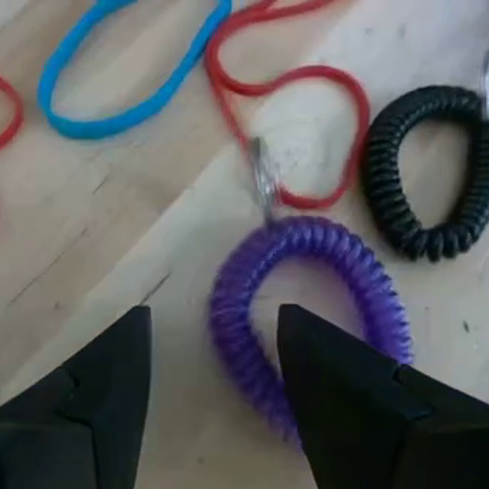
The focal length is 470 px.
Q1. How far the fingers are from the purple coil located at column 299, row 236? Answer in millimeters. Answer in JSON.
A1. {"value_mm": 31}

